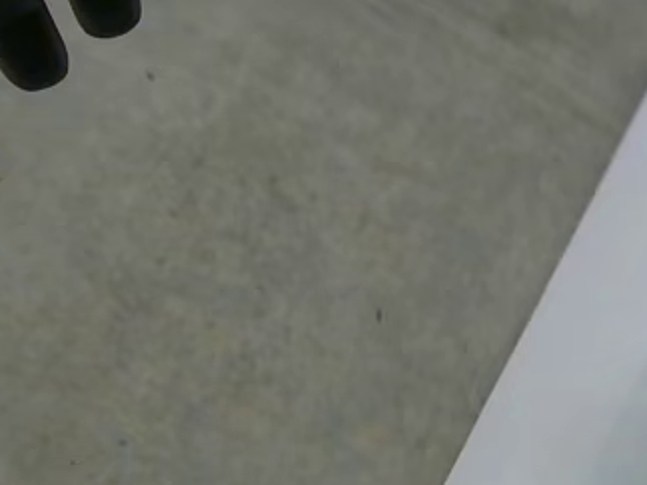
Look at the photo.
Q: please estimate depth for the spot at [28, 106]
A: 0.529 meters
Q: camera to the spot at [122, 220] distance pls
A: 0.537 meters
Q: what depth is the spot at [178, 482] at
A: 0.545 meters
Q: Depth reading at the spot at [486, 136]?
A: 0.565 meters
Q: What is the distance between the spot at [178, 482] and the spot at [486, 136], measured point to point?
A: 0.328 meters
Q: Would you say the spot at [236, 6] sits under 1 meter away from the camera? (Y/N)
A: Y
